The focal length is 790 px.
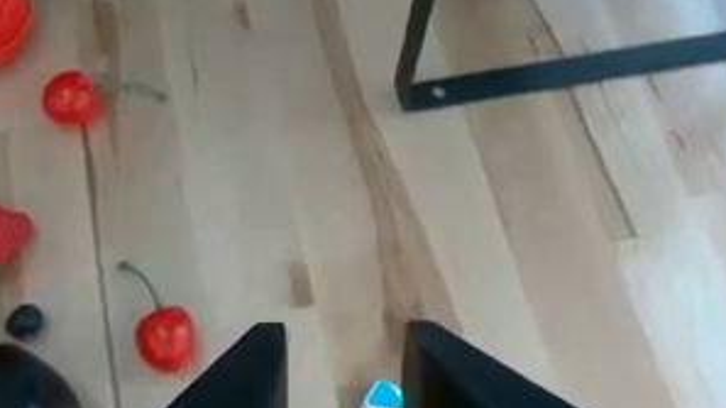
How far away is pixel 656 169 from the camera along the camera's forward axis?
0.374 meters

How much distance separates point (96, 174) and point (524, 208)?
18.9 cm

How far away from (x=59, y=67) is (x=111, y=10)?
40 millimetres

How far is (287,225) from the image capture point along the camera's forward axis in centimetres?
34.3

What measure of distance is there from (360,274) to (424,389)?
24.4 cm

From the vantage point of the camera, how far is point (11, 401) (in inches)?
9.99

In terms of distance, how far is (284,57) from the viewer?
1.251 feet

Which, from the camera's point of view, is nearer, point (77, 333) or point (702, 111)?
point (77, 333)

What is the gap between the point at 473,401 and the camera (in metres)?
0.080

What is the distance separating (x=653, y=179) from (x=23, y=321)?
28.0 centimetres

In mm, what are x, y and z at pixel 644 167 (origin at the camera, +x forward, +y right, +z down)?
(374, 125, -16)

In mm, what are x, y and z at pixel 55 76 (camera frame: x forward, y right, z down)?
(363, -145, -60)

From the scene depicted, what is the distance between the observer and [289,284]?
0.332 metres

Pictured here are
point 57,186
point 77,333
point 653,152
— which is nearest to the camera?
point 77,333

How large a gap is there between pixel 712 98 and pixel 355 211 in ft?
0.594

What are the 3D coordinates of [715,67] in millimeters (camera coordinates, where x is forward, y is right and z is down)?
(403, 168, -65)

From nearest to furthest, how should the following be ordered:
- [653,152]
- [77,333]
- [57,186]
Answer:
[77,333] → [57,186] → [653,152]

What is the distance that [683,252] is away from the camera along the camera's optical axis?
357 millimetres

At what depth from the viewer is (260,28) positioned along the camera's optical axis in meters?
0.387

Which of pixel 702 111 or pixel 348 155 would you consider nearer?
pixel 348 155

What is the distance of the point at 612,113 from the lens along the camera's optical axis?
0.385m

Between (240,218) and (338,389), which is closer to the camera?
(338,389)

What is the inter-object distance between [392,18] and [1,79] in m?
0.190
